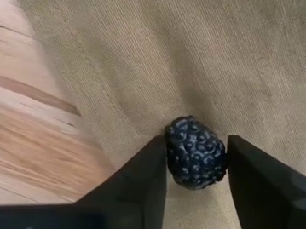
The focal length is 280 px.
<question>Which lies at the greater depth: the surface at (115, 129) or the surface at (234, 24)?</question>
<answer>The surface at (115, 129), by depth.</answer>
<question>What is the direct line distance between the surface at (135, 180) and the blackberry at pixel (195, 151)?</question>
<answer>Just about 3.2 cm.</answer>
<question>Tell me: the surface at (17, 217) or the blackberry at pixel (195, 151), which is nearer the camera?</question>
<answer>The surface at (17, 217).</answer>
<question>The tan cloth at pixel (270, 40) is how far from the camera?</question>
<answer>I'd estimate 8.9 cm.</answer>
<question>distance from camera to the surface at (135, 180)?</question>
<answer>Somewhere near 7.0 cm.</answer>
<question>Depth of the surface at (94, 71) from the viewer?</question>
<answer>Looks like 10.5 cm.</answer>
